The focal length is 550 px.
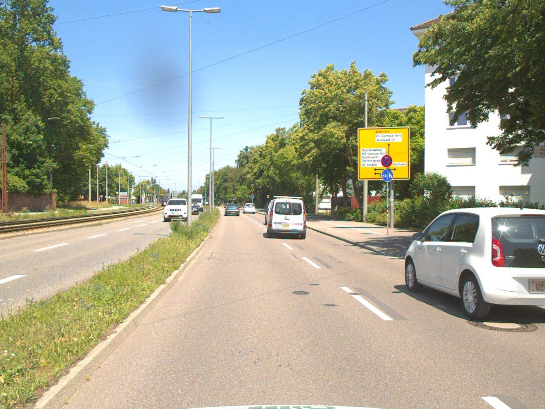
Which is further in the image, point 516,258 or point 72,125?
point 72,125

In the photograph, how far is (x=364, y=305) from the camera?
8.28 m

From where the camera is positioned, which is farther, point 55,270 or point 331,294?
point 55,270

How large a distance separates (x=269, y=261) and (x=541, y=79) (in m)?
11.1

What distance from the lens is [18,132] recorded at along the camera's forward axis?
58.1 metres

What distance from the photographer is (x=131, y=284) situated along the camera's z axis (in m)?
8.65

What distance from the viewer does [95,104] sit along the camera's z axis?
75.4 m

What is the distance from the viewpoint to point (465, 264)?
7.74 metres

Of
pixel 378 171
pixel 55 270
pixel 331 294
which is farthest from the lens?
pixel 378 171

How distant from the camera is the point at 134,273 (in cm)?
1000

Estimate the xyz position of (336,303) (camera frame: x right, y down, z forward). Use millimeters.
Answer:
(977, 1452, 8513)

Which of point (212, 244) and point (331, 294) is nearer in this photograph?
point (331, 294)

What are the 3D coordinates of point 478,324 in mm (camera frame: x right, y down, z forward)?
(2582, 1433, 6947)

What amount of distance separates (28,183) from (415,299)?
5752cm

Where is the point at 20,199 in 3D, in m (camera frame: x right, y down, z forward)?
(-26.71, -0.48, 57.85)

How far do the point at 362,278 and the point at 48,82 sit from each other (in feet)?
201

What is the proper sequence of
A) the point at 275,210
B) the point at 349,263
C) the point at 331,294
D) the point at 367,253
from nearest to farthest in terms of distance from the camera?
the point at 331,294 → the point at 349,263 → the point at 367,253 → the point at 275,210

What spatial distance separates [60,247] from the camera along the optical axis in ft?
57.4

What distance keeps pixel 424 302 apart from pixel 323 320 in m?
2.22

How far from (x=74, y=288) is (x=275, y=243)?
43.1ft

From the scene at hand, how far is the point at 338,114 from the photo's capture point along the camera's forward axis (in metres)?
47.4

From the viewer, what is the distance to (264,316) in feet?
24.1

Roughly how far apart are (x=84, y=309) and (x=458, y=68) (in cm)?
1548
